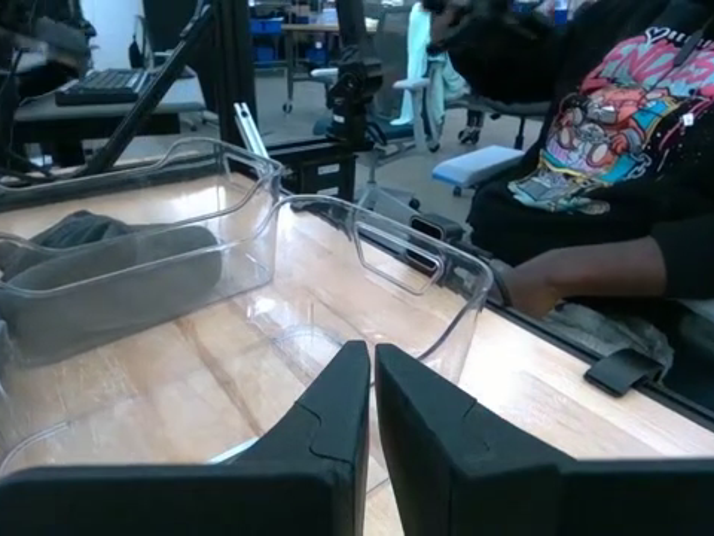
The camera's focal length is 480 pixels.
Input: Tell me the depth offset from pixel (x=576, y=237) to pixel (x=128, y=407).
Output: -387 millimetres
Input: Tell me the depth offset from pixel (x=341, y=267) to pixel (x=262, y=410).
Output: -182 millimetres
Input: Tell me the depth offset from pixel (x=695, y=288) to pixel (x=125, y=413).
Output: -231 millimetres
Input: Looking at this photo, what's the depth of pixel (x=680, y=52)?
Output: 638 millimetres
